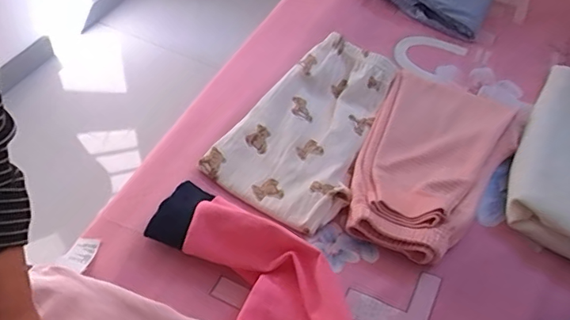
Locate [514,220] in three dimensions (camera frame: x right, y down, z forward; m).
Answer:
(0.236, 0.062, 0.507)

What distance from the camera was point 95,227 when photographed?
19.45 inches

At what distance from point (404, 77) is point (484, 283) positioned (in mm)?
277

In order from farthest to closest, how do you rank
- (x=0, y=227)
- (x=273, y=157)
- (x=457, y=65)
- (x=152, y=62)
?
(x=152, y=62)
(x=457, y=65)
(x=273, y=157)
(x=0, y=227)

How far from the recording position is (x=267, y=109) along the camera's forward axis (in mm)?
580

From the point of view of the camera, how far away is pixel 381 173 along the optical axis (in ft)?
1.764

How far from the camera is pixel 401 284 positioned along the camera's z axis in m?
0.473

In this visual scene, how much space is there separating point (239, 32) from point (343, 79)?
2.790 feet

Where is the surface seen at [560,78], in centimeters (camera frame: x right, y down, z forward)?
(35.7, -10.6, 63.8)

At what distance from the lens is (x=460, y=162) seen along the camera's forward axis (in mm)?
552

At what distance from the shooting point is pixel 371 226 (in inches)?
18.91

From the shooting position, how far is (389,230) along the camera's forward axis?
0.479 m

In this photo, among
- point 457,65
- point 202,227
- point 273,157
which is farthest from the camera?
point 457,65

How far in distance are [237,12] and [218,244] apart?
3.612 ft

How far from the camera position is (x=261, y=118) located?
1.880 feet

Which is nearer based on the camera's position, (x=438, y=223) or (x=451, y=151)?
(x=438, y=223)

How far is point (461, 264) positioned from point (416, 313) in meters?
0.073

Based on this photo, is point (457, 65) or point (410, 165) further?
point (457, 65)

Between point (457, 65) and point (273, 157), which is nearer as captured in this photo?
point (273, 157)

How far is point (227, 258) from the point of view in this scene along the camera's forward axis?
0.449m

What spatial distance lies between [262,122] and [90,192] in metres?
1.291

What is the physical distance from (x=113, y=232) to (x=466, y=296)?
13.68 inches

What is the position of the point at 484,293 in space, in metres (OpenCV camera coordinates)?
(0.191, 0.128, 0.473)
